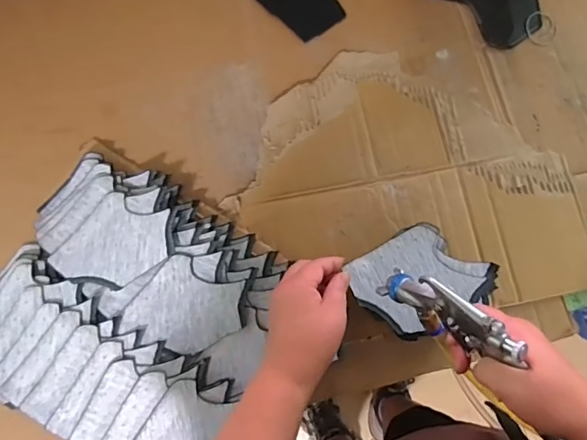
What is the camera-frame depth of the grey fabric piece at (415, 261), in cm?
47.0
